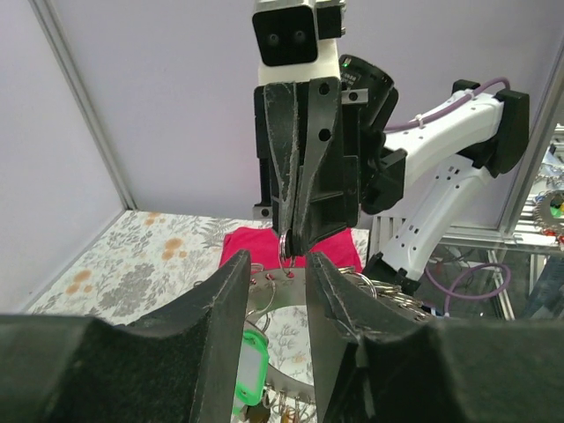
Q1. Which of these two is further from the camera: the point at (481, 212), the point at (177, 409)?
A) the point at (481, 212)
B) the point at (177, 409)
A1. A)

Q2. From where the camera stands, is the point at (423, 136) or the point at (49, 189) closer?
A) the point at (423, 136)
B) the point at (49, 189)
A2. A)

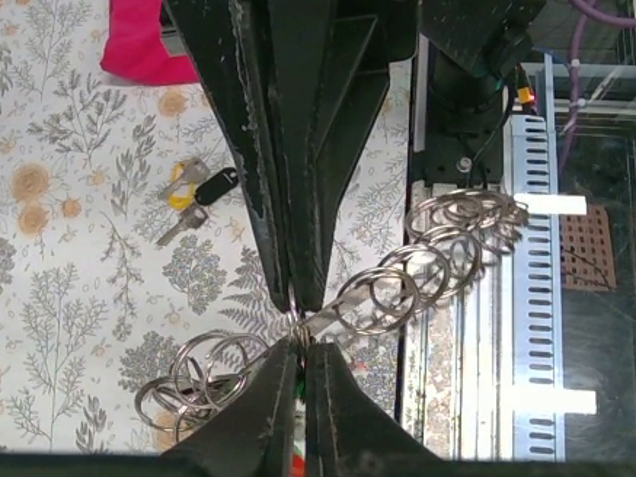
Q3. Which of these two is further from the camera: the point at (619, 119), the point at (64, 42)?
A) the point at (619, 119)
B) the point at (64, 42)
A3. B)

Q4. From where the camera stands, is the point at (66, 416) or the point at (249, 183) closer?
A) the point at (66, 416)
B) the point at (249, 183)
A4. B)

